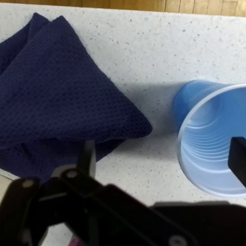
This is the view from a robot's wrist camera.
**What is the depth value of the upright blue cup at (x=212, y=147)? Reply in plain English.**
Estimated at 0.261 meters.

**Which of pixel (x=65, y=68) and pixel (x=0, y=179) is the camera farther from? Reply in plain English.**
That's pixel (x=0, y=179).

**Which sits closer to the camera, pixel (x=200, y=165) or pixel (x=92, y=116), in this frame? Reply in plain English.**
Pixel (x=200, y=165) is nearer the lens.

**Depth-wise, how much farther is pixel (x=85, y=96) than pixel (x=189, y=235)? Reply in plain English.**
I'd say 0.184 meters.

**I want to know how far the dark blue cloth at (x=48, y=92) is from the camera. Reply in plain English.**
That's 0.246 meters.

**How far away does pixel (x=113, y=161) sit from the point where this was shot? Reply in plain English.**
Close to 0.330 meters.

**How far is pixel (x=0, y=179) located from the upright blue cup at (x=212, y=147)? Reply in plain English.**
Straight line: 0.275 meters.

